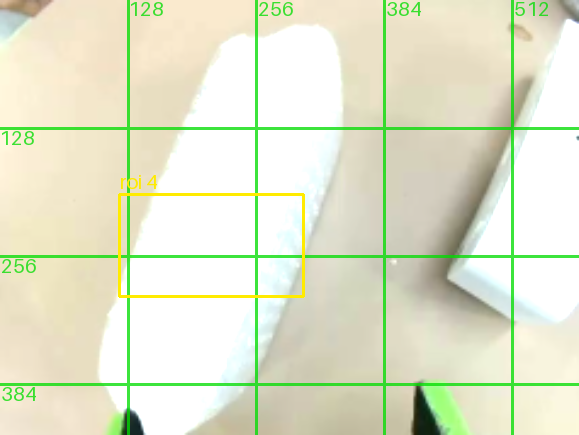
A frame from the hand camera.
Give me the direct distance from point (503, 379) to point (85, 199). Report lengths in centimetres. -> 24.9
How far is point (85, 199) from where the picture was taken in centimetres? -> 26.9
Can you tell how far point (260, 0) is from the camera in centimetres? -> 28.4
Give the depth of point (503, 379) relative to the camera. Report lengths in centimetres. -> 22.6
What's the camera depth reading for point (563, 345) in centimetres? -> 22.5
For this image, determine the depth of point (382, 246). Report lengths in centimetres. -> 24.6
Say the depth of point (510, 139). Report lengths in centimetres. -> 23.8
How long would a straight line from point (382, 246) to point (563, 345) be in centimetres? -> 11.2
